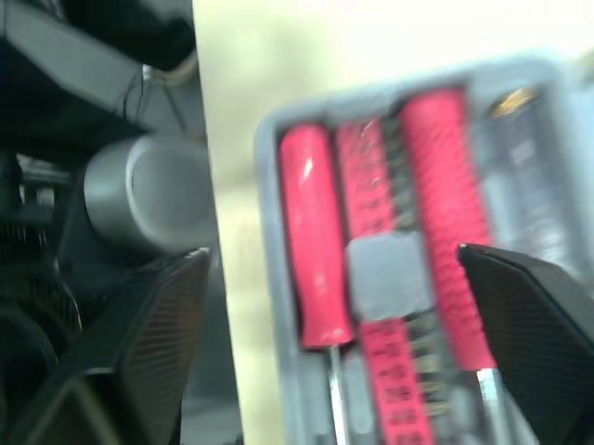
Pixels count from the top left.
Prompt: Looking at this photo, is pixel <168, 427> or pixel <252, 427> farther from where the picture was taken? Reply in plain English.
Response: That would be pixel <252, 427>.

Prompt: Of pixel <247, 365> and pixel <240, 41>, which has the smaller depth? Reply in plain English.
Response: Pretty sure it's pixel <247, 365>.

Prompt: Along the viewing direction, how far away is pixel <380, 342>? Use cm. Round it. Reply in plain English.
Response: The camera is 13 centimetres from pixel <380, 342>.

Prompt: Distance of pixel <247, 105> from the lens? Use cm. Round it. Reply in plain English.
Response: Maybe 18 centimetres.

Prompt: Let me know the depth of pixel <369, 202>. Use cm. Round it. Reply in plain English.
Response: Somewhere near 14 centimetres.

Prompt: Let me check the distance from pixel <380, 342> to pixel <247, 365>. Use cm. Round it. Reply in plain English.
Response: approx 6 centimetres

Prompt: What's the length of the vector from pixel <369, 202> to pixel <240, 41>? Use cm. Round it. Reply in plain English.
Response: About 11 centimetres, straight-line.

